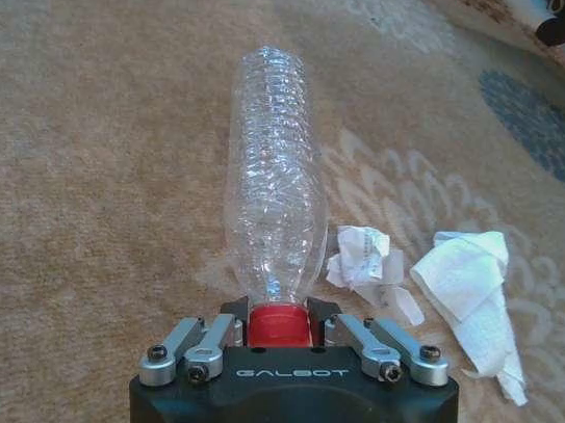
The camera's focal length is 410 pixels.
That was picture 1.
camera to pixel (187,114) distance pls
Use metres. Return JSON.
{"answer_m": 0.335}
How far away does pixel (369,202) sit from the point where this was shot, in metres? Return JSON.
{"answer_m": 0.383}
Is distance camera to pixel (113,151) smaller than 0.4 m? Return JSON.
{"answer": true}
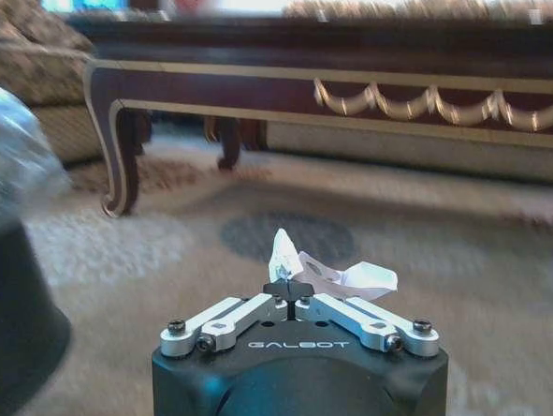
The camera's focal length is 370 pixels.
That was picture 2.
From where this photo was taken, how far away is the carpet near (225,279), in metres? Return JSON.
{"answer_m": 0.740}
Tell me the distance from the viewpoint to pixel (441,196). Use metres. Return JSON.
{"answer_m": 1.468}
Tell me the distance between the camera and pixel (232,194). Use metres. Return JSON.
{"answer_m": 1.311}
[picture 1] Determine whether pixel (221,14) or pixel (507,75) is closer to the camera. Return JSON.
{"answer": "pixel (221,14)"}
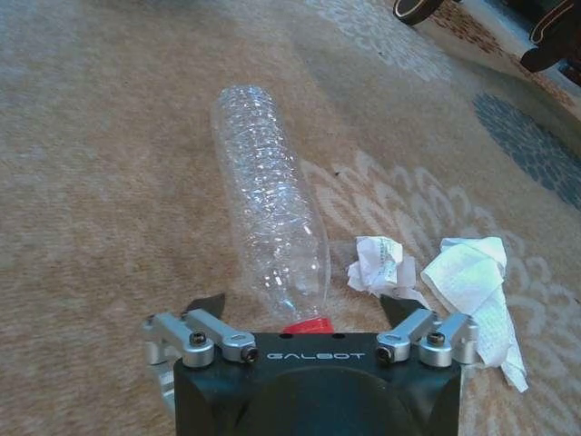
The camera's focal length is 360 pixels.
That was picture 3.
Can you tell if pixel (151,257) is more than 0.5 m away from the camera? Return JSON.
{"answer": false}
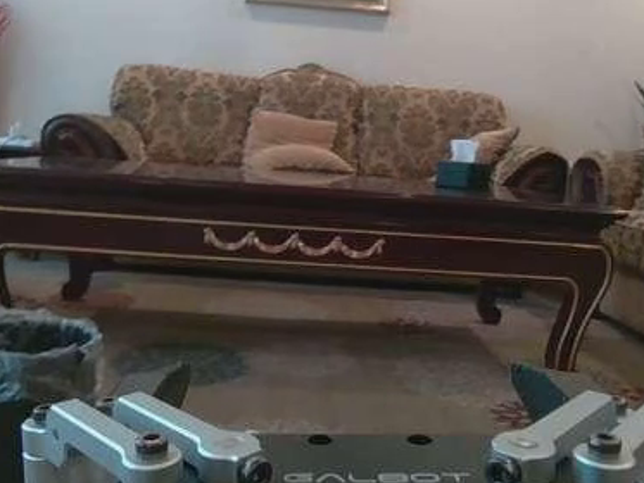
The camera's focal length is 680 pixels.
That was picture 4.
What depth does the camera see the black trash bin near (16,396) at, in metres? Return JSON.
{"answer_m": 1.038}
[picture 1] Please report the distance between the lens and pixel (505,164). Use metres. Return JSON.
{"answer_m": 0.593}
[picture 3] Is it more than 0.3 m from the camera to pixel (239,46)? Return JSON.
{"answer": true}
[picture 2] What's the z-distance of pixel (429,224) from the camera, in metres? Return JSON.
{"answer_m": 1.148}
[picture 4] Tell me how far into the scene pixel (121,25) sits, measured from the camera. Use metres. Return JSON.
{"answer_m": 3.665}
